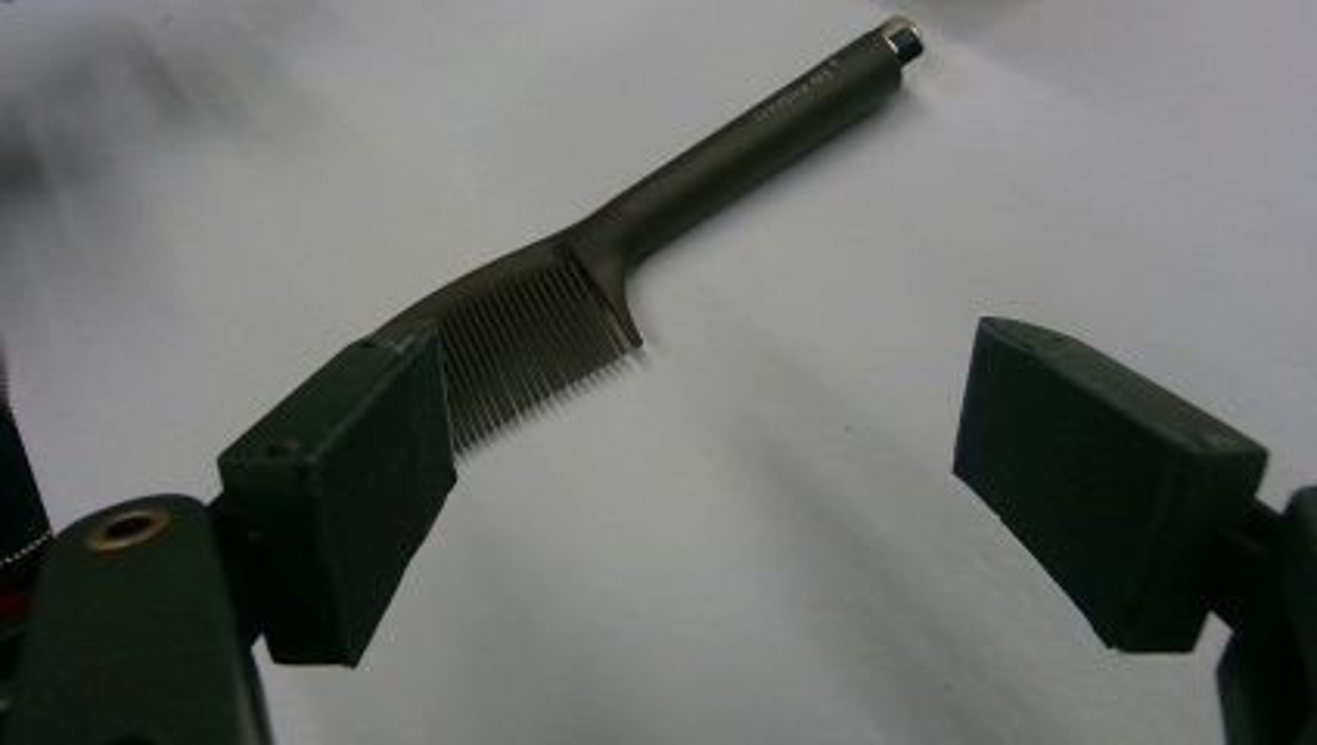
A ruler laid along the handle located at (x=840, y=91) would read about 11 cm.
